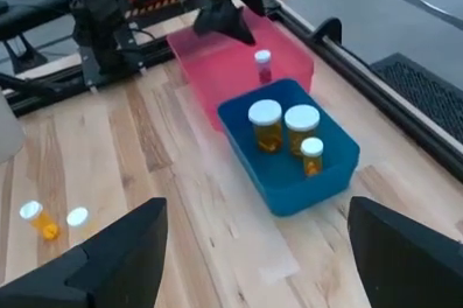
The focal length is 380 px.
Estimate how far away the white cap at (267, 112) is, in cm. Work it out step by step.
Real span ≈ 4.6 cm
Edges: (248, 112), (281, 112)
Span in the image = 281 − 248 = 33 px
Depth = focal length × real span ÷ span in the image = 380 × 4.6 ÷ 33 = 53.0 cm
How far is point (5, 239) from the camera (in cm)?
55.0
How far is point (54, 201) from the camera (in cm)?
58.6
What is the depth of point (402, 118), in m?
0.54
